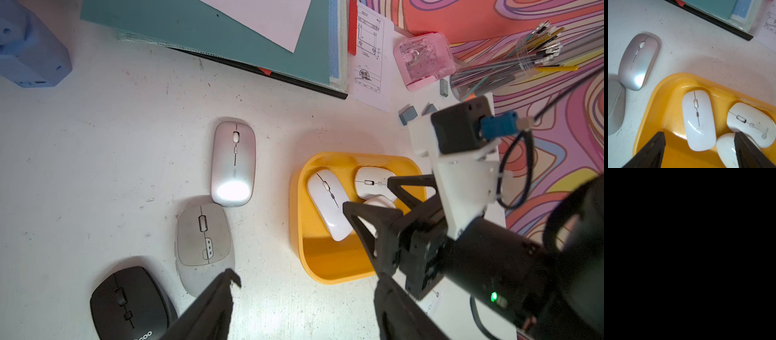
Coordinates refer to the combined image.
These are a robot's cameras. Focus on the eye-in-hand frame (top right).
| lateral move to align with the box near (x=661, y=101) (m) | left 0.08 |
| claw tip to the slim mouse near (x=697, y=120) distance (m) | 0.08 |
